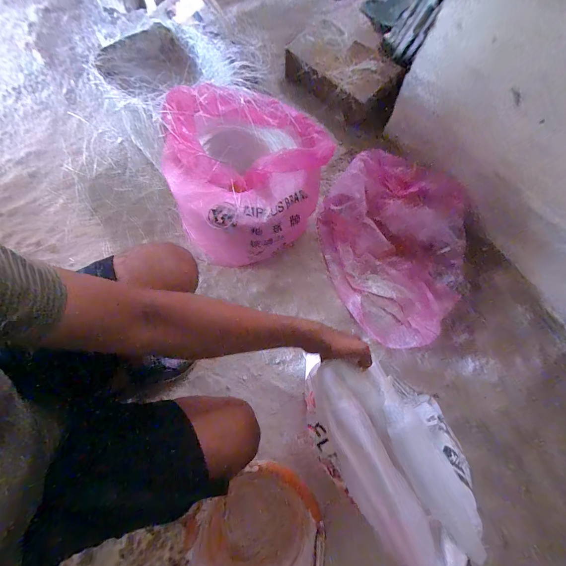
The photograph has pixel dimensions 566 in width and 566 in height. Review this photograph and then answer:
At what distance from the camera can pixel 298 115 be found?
0.641 metres

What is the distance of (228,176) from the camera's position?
0.603m

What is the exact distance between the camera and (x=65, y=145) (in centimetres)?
92.4

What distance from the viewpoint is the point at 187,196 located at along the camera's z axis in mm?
584

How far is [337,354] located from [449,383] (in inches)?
22.53

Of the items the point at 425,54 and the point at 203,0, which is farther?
the point at 203,0

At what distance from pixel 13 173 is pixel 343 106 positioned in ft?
3.502

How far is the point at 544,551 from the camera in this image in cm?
75.0

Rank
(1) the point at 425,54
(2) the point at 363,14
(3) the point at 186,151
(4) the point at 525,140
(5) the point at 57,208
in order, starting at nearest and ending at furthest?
(3) the point at 186,151 → (4) the point at 525,140 → (1) the point at 425,54 → (5) the point at 57,208 → (2) the point at 363,14

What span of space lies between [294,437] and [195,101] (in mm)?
793

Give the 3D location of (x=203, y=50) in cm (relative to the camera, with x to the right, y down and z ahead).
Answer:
(-19.8, -57.9, 70.8)

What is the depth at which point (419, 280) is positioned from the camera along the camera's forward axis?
83.4cm

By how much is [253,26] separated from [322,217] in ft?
2.710

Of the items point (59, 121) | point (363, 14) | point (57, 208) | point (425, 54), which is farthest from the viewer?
point (363, 14)

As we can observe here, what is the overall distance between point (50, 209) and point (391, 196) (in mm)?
1029

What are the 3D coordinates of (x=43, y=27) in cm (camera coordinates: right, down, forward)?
(-87.4, -93.4, 103.7)

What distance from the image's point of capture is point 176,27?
67.2 centimetres

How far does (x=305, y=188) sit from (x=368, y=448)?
0.499 metres

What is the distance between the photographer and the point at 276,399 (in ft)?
2.481

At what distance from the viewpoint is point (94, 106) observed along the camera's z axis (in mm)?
956

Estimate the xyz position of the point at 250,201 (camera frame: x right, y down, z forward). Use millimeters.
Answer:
(-69, -175, 608)

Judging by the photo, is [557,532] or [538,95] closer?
[538,95]

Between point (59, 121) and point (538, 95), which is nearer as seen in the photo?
point (538, 95)
